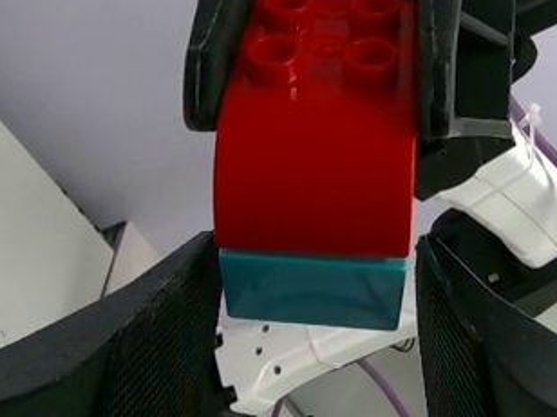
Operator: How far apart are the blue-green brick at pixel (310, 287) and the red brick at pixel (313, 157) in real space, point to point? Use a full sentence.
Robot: Measured in 3D, the distance from the blue-green brick at pixel (310, 287) to the red brick at pixel (313, 157) is 2.5 centimetres.
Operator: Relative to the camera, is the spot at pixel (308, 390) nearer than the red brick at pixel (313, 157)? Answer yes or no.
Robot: No.
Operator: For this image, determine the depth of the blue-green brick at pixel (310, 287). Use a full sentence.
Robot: The distance between the lens and the blue-green brick at pixel (310, 287) is 12.2 centimetres.
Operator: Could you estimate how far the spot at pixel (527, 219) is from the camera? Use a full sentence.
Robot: The photo places the spot at pixel (527, 219) at a depth of 44.6 centimetres.
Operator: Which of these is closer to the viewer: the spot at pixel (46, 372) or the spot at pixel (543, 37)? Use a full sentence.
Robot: Looking at the spot at pixel (46, 372) and the spot at pixel (543, 37), the camera sits closer to the spot at pixel (46, 372).
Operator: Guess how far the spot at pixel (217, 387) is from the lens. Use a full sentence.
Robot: From the lens, the spot at pixel (217, 387) is about 58.3 centimetres away.
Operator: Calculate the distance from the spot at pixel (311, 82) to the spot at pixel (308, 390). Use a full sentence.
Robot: The spot at pixel (308, 390) lies at a distance from the spot at pixel (311, 82) of about 103.9 centimetres.
